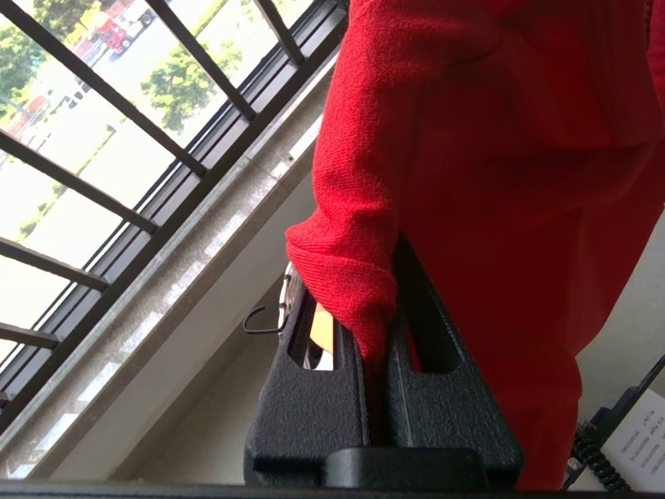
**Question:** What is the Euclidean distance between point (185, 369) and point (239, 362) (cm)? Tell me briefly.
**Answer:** 13.0 centimetres or so.

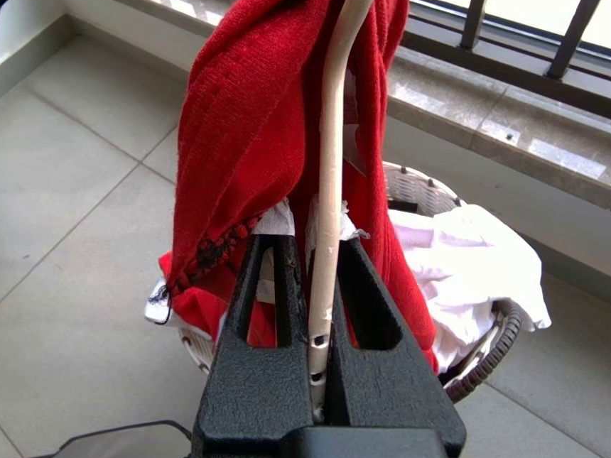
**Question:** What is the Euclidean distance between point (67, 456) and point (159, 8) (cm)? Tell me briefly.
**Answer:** 88.1 centimetres or so.

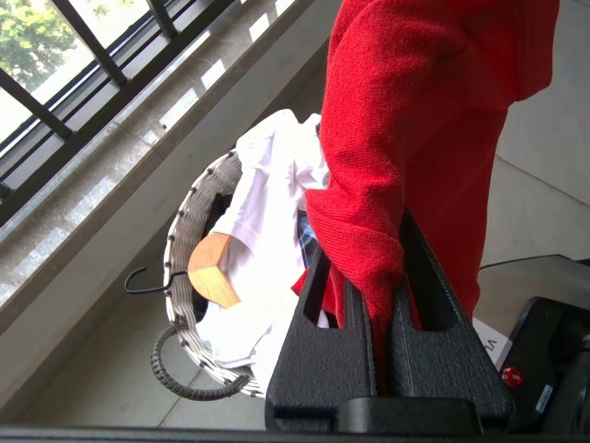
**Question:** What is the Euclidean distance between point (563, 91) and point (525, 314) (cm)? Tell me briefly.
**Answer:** 74.9 centimetres or so.

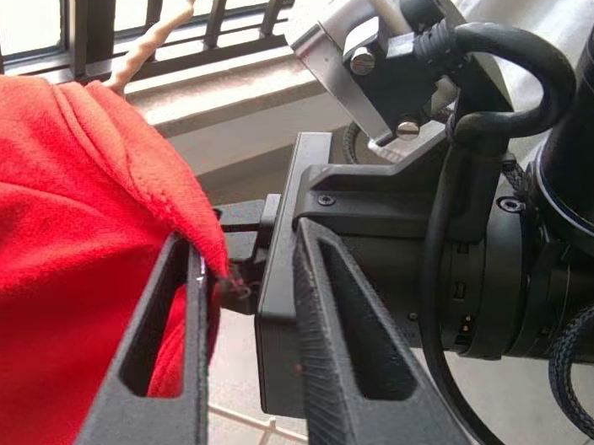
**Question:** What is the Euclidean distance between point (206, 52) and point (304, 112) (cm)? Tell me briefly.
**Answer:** 29.2 centimetres or so.

